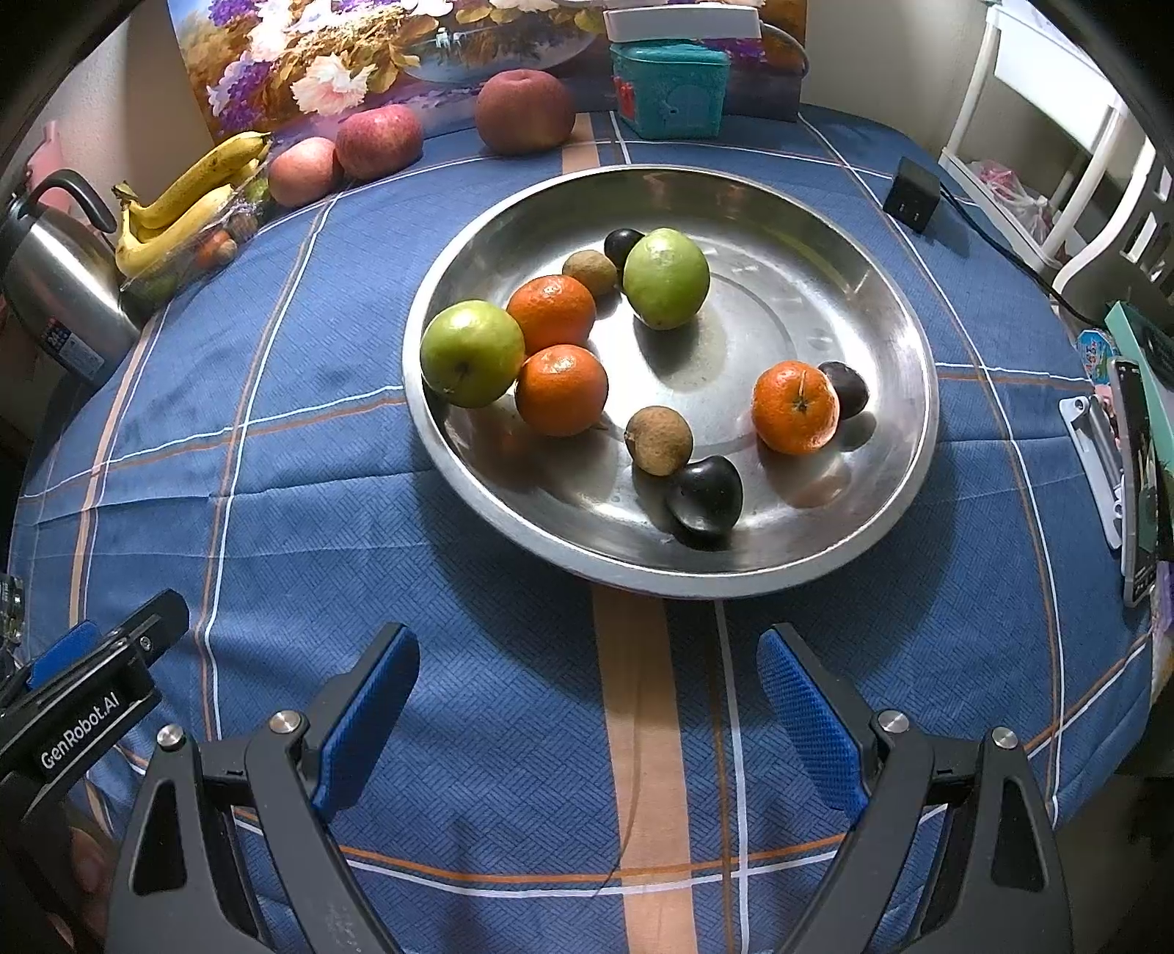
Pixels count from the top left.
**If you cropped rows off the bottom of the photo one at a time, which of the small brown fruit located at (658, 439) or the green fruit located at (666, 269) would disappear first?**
the small brown fruit

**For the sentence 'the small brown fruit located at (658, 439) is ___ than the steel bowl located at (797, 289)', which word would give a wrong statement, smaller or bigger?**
bigger

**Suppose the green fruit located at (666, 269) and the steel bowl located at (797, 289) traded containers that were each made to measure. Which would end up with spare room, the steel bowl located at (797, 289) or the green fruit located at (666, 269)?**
the green fruit

